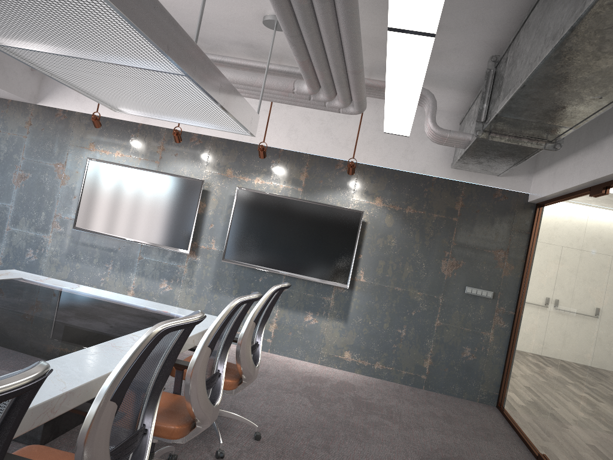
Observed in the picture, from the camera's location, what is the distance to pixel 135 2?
2.37 metres

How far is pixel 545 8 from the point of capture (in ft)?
9.91

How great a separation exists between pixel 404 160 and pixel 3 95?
5.32 meters

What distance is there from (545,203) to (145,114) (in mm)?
4337

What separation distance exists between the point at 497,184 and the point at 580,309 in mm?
2282

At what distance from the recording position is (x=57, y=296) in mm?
3752

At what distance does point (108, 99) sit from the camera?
4.48m

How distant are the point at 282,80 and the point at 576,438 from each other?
150 inches

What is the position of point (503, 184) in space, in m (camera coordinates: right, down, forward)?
(2.35, -0.54, 6.33)

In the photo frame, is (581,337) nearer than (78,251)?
Yes

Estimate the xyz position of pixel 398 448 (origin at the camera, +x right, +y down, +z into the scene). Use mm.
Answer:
(735, 1746, 4249)

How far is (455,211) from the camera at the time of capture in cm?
639

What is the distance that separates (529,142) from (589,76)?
154 centimetres

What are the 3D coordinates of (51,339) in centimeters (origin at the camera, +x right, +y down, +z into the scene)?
(-129, 55, 267)

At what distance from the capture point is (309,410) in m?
4.73

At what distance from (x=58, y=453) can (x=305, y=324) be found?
15.0 feet

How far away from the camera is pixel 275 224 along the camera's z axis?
656 cm

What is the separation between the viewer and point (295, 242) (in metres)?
6.51

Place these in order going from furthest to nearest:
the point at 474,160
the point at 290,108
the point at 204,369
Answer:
the point at 290,108
the point at 474,160
the point at 204,369

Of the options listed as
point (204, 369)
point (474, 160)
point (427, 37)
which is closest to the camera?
point (427, 37)

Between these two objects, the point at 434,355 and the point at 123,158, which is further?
the point at 123,158

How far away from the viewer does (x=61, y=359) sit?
238 cm

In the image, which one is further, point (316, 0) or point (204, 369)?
point (316, 0)
